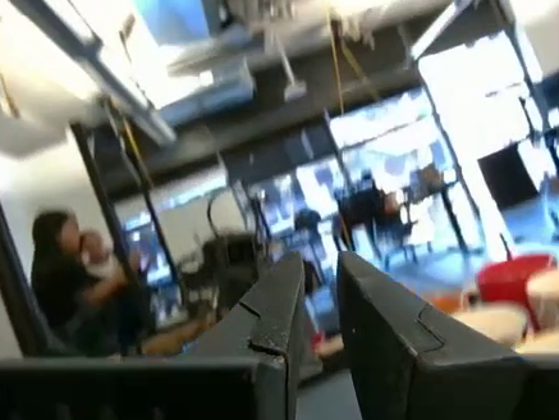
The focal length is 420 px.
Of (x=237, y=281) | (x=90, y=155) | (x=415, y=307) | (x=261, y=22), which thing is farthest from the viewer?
(x=261, y=22)

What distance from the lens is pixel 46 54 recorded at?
10.734 feet

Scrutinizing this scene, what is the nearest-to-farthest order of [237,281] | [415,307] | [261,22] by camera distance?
[415,307] < [237,281] < [261,22]

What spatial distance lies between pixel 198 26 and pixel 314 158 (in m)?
1.848

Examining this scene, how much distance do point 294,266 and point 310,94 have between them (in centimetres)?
476.6

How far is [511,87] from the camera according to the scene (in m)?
4.346

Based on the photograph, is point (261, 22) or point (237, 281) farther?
point (261, 22)

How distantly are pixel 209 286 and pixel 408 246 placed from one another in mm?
4011

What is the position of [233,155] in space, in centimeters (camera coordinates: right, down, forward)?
(-50.5, -60.1, 460.4)

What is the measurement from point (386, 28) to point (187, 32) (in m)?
2.496

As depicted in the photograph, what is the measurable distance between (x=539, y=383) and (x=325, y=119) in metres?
4.680

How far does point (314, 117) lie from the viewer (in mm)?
4594

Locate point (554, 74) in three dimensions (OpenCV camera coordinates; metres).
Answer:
(2.801, -1.374, 4.092)

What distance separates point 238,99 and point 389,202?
202.7cm

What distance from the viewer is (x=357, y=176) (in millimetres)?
4472

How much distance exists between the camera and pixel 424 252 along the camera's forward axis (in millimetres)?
4295

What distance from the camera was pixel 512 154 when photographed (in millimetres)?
3828

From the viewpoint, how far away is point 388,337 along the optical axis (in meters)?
0.069

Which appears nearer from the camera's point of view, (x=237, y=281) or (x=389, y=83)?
(x=237, y=281)

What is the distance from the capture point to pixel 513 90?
4335 millimetres

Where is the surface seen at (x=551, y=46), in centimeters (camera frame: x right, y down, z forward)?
(280.9, -168.1, 413.8)

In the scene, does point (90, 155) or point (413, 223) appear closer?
point (90, 155)

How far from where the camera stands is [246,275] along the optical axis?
1.963 ft
